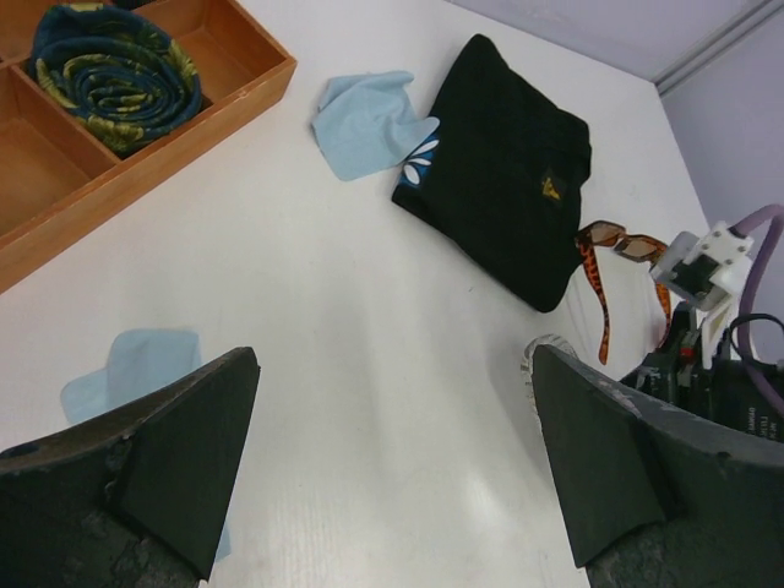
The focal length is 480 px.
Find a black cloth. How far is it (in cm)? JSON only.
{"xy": [505, 172], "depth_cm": 50.9}
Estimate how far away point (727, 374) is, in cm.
28.9
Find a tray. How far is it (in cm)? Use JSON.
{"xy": [64, 184], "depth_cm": 31.1}
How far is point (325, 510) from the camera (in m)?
0.327
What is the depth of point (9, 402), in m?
0.264
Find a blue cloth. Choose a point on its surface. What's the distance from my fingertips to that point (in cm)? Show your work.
Where the fingertips would meet: at (391, 355), depth ~ 14.9 cm
Blue cloth: at (369, 128), depth ~ 45.9 cm
Forward = object depth - fingertip depth = 45.9 - 14.9 = 31.0 cm
Right of the fingertips ~ -2.7 cm
Down from the fingertips ~ -17.8 cm
Distance = sqrt(forward**2 + right**2 + down**2) = sqrt(31.0**2 + (-2.7)**2 + (-17.8)**2) = 35.8 cm
